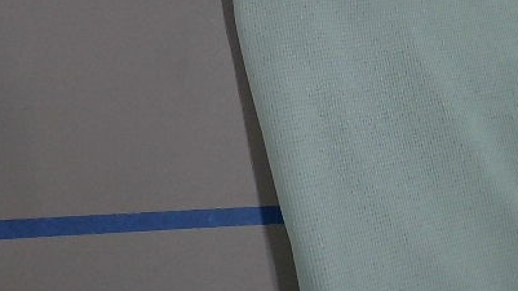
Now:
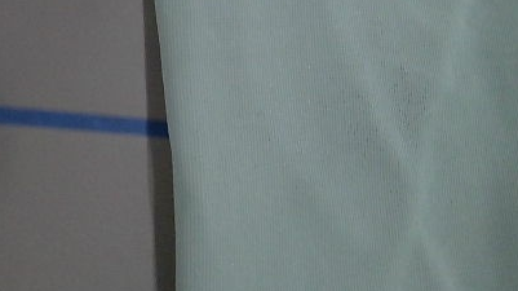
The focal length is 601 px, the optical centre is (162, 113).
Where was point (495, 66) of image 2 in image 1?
out of view
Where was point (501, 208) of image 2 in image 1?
out of view
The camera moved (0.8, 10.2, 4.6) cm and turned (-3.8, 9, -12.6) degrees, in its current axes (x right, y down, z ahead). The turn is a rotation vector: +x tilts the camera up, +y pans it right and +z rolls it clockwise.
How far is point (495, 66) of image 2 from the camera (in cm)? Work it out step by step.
Match in image 1: out of view, so can't triangulate
Depth: about 36.4 cm
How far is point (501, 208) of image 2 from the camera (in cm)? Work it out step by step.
Match in image 1: out of view, so can't triangulate
Depth: about 35.2 cm
